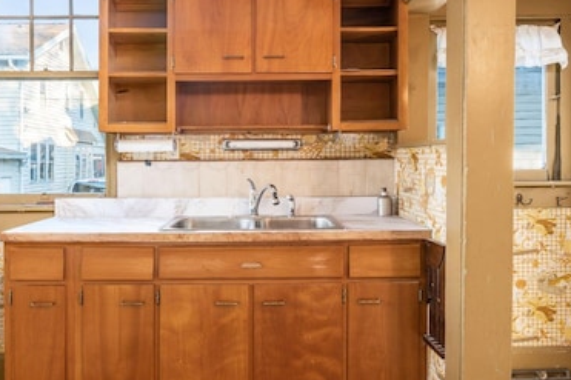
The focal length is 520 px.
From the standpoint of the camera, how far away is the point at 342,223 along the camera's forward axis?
2.71 m

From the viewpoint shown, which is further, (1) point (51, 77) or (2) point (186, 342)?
(1) point (51, 77)

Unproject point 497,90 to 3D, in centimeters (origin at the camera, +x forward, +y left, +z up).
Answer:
(200, -80, 38)

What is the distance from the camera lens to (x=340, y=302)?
247cm

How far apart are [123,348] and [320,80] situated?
68.3 inches

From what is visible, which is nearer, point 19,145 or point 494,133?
point 494,133

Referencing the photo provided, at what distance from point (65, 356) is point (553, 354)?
2785mm

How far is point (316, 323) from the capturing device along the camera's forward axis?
97.1 inches

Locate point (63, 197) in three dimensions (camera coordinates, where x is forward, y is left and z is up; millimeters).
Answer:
(2997, 1324, -45)

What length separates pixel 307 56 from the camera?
2737 millimetres

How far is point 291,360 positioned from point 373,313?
44cm

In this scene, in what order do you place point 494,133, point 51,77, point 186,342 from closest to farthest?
point 494,133, point 186,342, point 51,77

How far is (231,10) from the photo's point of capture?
2.69 meters

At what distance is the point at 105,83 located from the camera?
2705 millimetres

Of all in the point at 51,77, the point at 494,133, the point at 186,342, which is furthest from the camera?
the point at 51,77

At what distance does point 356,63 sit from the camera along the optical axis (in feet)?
9.91

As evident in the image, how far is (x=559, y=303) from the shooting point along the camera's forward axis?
3290mm

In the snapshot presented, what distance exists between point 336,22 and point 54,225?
1824 millimetres

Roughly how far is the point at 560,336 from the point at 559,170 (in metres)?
1.01

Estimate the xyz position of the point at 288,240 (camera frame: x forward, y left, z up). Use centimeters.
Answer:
(242, -1, -23)

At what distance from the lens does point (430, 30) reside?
2981 mm

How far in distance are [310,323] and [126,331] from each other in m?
0.85

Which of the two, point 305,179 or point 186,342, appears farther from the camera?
point 305,179
